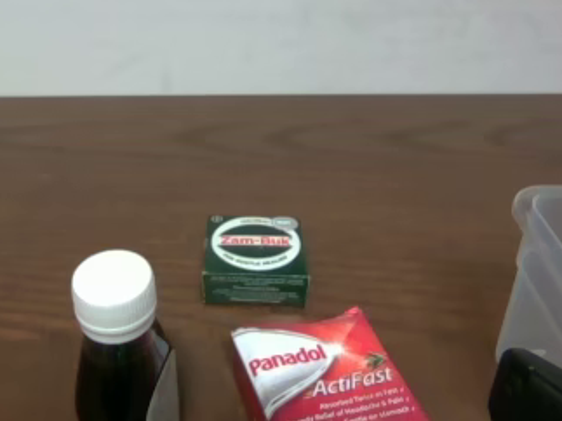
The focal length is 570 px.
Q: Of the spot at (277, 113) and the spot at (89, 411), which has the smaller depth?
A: the spot at (89, 411)
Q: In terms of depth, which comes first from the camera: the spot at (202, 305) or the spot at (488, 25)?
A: the spot at (202, 305)
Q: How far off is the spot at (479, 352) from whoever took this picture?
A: 330 mm
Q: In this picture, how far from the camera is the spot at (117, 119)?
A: 556 mm
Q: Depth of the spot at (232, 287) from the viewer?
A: 343 mm
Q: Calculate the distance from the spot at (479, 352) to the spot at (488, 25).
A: 383 mm
